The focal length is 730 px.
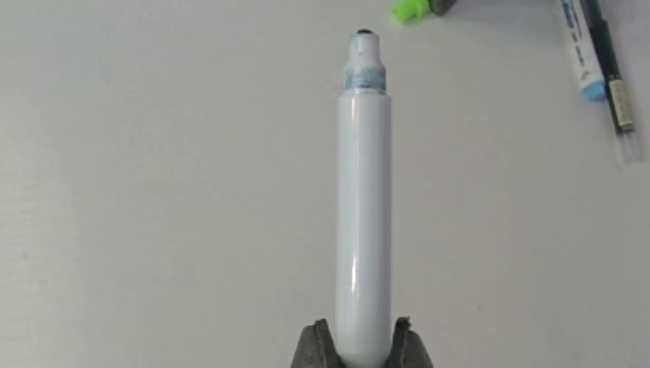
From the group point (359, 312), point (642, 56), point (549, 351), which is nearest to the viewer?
point (359, 312)

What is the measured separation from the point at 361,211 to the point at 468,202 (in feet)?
0.843

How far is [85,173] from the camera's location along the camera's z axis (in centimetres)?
36.3

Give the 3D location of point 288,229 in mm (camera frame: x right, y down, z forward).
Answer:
(-17, 23, 357)

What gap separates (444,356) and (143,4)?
236 millimetres

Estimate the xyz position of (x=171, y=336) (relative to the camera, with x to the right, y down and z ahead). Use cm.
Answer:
(-7.0, 7.1, 33.8)

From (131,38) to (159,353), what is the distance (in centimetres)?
16.1

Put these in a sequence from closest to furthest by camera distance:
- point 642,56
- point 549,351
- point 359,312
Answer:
point 359,312, point 549,351, point 642,56

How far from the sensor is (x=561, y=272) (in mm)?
356

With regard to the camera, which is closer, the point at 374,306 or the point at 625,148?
the point at 374,306

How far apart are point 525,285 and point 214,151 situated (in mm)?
168

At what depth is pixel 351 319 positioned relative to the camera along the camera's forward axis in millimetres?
118

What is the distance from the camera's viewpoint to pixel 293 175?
367mm

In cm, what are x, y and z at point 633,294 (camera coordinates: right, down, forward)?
(15.6, 5.5, 35.4)

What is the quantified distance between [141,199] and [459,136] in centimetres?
16.2

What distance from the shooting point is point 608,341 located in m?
0.346

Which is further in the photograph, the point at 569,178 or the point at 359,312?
the point at 569,178

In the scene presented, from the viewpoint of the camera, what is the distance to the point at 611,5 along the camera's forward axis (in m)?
0.407

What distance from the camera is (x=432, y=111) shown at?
0.382 metres

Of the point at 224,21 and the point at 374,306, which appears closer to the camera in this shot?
the point at 374,306

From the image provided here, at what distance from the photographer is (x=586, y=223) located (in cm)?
36.6

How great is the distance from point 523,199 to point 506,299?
0.174ft

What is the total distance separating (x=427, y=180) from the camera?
36.9 cm
